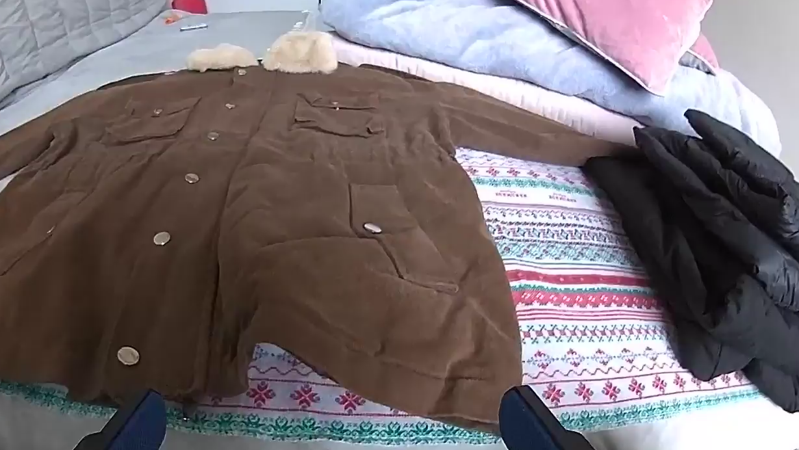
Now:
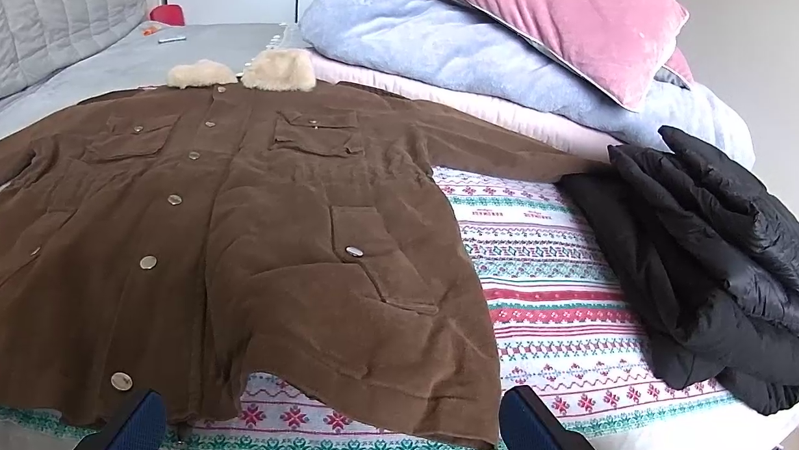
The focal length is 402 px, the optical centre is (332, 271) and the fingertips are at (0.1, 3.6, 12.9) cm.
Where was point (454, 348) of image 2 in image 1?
[474, 328]
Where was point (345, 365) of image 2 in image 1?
[357, 341]
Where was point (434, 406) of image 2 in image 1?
[451, 387]
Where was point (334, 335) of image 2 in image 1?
[346, 310]
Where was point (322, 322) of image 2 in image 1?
[334, 296]
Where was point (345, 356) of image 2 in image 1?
[357, 331]
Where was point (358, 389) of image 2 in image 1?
[370, 366]
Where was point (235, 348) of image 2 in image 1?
[242, 322]
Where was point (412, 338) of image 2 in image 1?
[429, 316]
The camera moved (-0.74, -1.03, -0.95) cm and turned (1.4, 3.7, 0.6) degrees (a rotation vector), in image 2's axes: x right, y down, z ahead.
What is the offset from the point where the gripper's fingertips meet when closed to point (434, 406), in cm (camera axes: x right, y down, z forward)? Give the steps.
Match in image 1: (451, 387)
Lens distortion: too large to triangulate
Estimated depth ≈ 22.9 cm
Right of the camera ≈ 6.2 cm
Down from the camera ≈ 8.1 cm
From the fingertips = (right, down, depth) - fingertips = (6.2, 8.1, 22.9) - (0.1, 3.6, 12.9) = (6.1, 4.5, 10.0) cm
If I closed now, would that point be between the fingertips? no
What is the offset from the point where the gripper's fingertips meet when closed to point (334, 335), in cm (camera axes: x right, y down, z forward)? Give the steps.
Match in image 1: (346, 310)
Lens distortion: small
With the camera's turn undone = (346, 310) rotated by (-1.4, -3.7, -0.6) degrees = (320, 320)
Disparity in y = 320 - 335 = -15 px
Pixels from centre = 320 - 271 = 49 px
Depth = (focal length * move down - pixels from centre * move ahead) / disparity = (402 * (-1.03) - 49 * (-0.95)) / (-15) = (-414.06 - (-46.55)) / (-15) = -367.51 / (-15) = 24.5 cm
Right of the camera = (x - centre x) * depth / focal length = (334 - 332) * 24.5 / 402 = 0.1 cm
Down from the camera = (y - centre y) * depth / focal length = (335 - 271) * 24.5 / 402 = 3.9 cm
From the fingertips = (right, down, depth) - fingertips = (0.1, 3.9, 24.5) - (0.1, 3.6, 12.9) = (0.0, 0.3, 11.6) cm
If I closed now, would that point be between the fingertips? no
